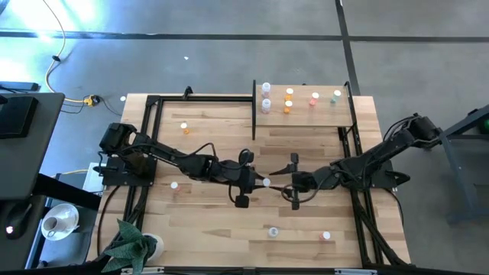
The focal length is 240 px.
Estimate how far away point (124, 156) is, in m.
0.68
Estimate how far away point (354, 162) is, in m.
0.73
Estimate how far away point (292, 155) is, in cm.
78.2
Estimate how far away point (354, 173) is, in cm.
72.3
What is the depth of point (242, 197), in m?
0.79
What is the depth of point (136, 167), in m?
0.89
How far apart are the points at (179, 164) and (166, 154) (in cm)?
5.1
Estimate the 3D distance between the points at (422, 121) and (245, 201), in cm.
57.8
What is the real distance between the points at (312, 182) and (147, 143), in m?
0.50
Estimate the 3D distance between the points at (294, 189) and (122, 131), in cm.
53.9
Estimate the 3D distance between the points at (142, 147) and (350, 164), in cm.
60.1
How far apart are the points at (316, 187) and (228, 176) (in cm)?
27.9
